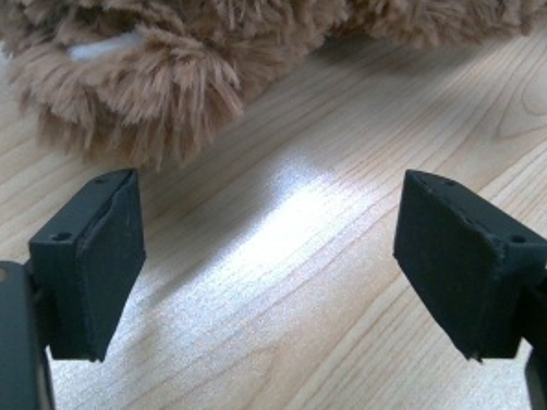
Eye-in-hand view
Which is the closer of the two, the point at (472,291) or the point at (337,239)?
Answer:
point at (472,291)
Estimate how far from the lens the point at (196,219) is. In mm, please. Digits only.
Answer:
141
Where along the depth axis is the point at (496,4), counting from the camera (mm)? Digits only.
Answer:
194
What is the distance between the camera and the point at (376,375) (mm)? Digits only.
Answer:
125
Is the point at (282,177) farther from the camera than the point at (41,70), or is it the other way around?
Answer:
point at (282,177)
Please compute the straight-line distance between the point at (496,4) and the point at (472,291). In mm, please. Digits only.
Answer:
173
